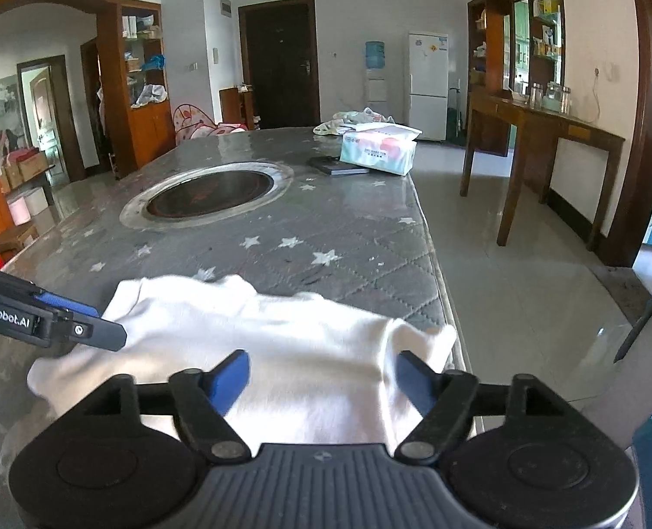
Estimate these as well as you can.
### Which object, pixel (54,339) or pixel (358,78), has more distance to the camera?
pixel (358,78)

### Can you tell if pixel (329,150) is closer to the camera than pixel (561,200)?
yes

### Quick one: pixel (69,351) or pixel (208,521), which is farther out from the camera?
pixel (69,351)

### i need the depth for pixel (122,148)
approximately 2779 mm

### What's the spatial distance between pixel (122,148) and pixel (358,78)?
approximately 3013 mm

